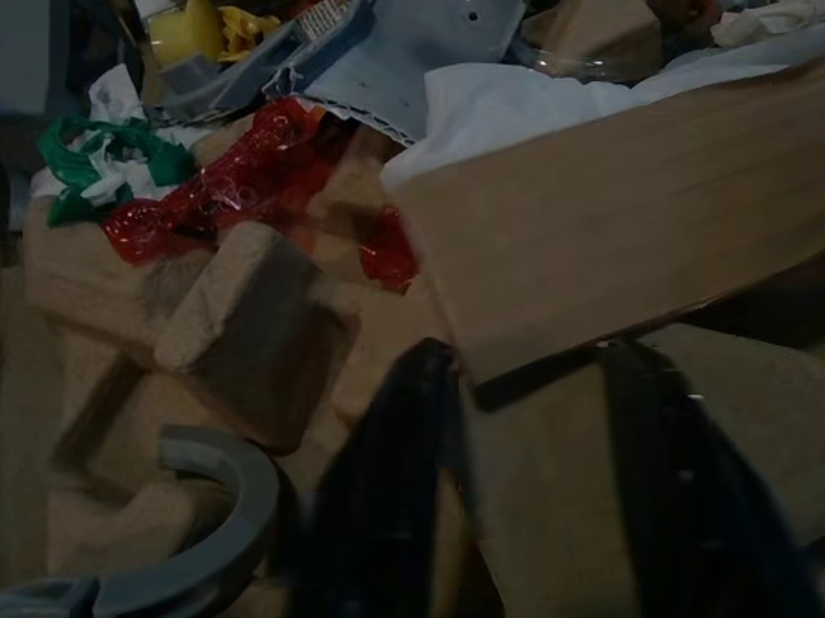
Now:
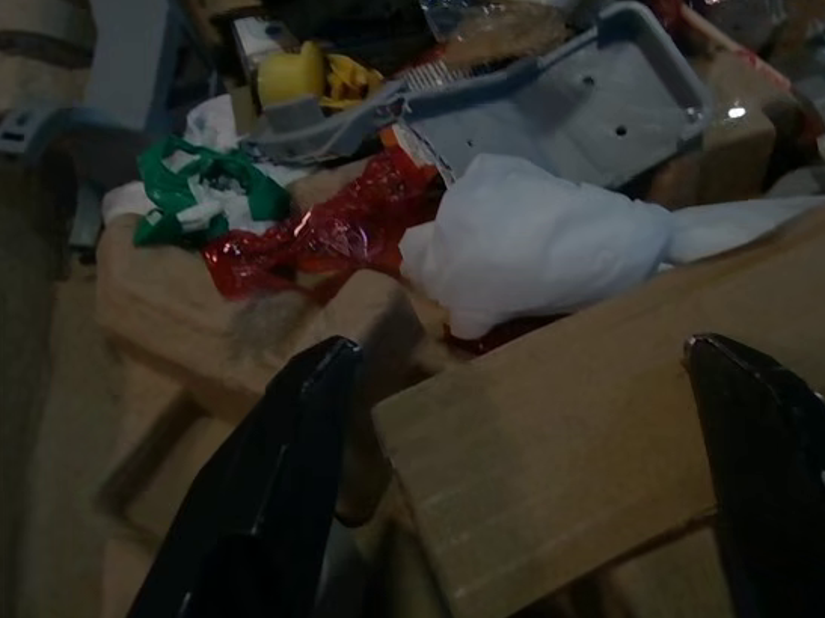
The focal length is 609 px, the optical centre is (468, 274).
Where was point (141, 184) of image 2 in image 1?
[49, 167]
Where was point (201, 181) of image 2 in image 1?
[105, 155]
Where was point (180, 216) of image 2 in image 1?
[85, 193]
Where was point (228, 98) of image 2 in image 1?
[124, 67]
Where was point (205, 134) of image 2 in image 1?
[111, 107]
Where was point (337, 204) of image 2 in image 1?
[227, 161]
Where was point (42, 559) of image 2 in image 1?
[7, 516]
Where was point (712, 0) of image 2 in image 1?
out of view
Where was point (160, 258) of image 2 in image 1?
[76, 235]
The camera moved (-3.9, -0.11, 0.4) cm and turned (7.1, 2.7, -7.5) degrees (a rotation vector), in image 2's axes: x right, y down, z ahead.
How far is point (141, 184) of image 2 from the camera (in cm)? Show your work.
In image 1: (49, 167)
Lens distortion: small
Without the rotation = (49, 167) rotated by (-7.1, -2.7, 7.5) degrees = (27, 185)
Shift in x = 27 − 141 = -114 px
Pixels from centre = 27 − 468 = -441 px
Depth = (focal length × move right − pixels from centre × move ahead) ÷ shift = (609 × (-3.9) − (-441) × 0.4) ÷ (-114) = (-2375.1 − (-176.4)) ÷ (-114) = -2198.7 ÷ (-114) = 19.3 cm
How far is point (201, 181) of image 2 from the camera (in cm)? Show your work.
In image 1: (105, 155)
Lens distortion: small
Without the rotation = (105, 155) rotated by (-7.1, -2.7, 7.5) degrees = (87, 181)
Shift in x = 87 − 201 = -114 px
Pixels from centre = 87 − 468 = -381 px
Depth = (focal length × move right − pixels from centre × move ahead) ÷ shift = (609 × (-3.9) − (-381) × 0.4) ÷ (-114) = (-2375.1 − (-152.4)) ÷ (-114) = -2222.7 ÷ (-114) = 19.5 cm
